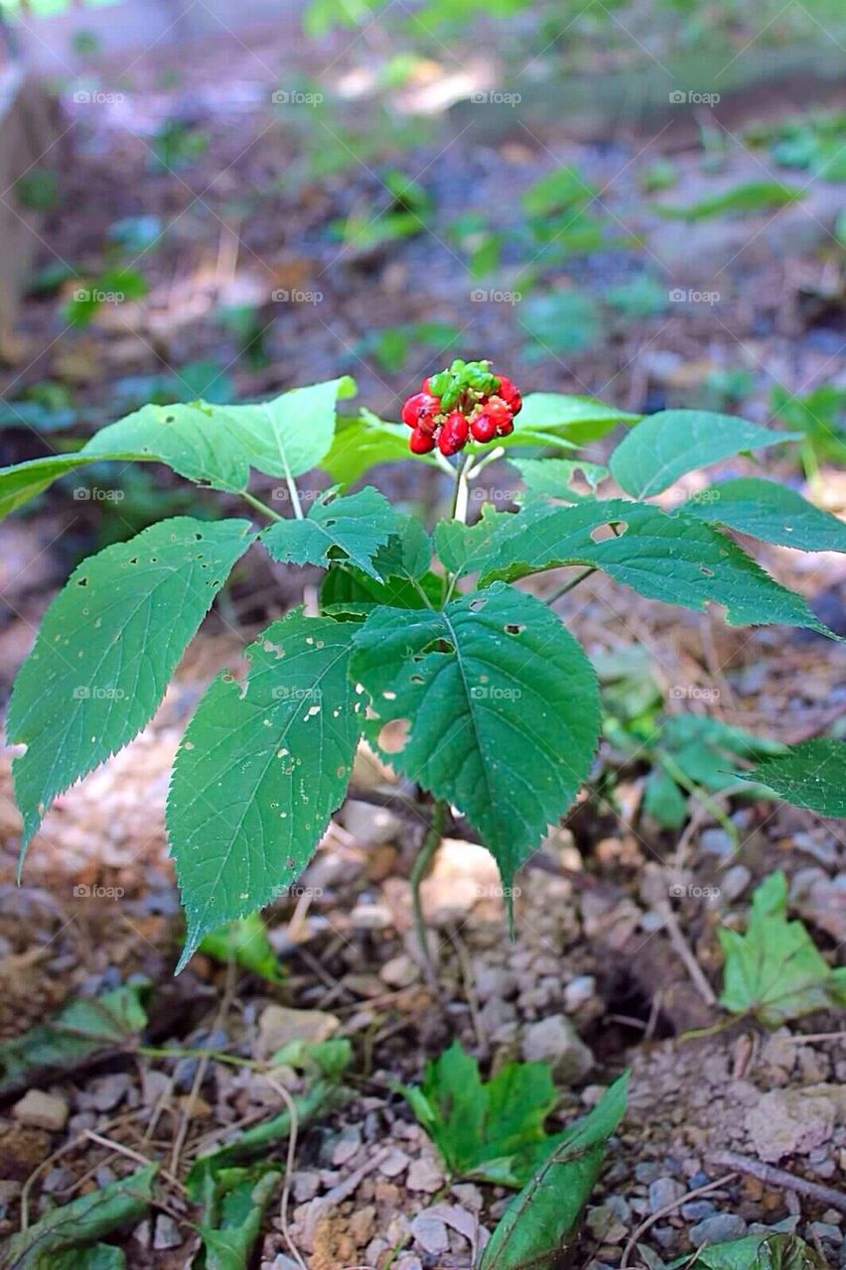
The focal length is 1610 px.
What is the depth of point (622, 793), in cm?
65.6
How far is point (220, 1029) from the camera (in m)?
0.583
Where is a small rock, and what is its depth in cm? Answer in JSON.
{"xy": [292, 1028], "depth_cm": 57.7}
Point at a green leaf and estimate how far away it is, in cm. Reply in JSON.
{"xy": [262, 772], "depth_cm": 43.6}
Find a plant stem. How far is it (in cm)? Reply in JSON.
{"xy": [418, 879], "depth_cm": 55.0}
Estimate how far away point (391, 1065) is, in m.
0.563
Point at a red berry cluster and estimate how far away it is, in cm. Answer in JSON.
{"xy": [460, 409], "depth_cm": 47.6}
